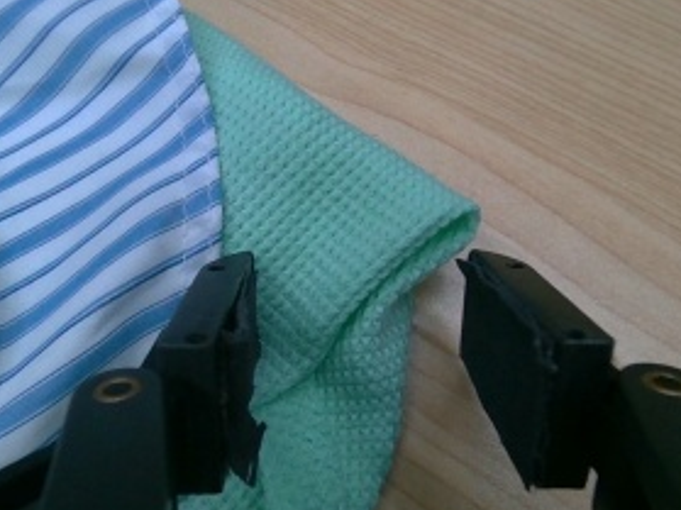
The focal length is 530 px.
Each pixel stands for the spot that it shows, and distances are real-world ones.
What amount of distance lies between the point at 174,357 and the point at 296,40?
0.115m

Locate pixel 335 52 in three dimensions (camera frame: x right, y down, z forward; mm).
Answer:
(-2, -57, 149)

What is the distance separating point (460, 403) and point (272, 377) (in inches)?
1.71

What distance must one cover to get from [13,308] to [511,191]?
11.1cm

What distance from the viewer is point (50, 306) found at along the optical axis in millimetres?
92

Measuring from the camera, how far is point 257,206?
105mm

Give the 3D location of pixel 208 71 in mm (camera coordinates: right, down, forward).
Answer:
(-29, -40, 115)

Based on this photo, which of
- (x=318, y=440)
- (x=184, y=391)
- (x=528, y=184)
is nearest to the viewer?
(x=184, y=391)

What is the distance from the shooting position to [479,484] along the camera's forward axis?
0.343 feet

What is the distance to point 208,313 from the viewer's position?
0.069 meters

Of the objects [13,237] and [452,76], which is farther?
[452,76]

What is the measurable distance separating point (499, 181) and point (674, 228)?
0.042m

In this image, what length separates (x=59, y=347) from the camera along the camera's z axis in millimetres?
88

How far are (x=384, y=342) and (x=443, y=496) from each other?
1.29 inches

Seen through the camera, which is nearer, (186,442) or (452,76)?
(186,442)

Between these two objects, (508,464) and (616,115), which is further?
(616,115)

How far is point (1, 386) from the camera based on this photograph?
8.5cm

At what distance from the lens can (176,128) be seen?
0.110 metres

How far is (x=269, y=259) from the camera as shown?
9.7 centimetres

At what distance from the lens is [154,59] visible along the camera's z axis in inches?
4.46

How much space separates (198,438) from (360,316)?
4.4 centimetres

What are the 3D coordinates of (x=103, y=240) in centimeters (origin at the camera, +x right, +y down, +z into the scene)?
(-4.5, -0.3, 9.8)

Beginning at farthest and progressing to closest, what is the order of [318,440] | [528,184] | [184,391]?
[528,184] > [318,440] > [184,391]
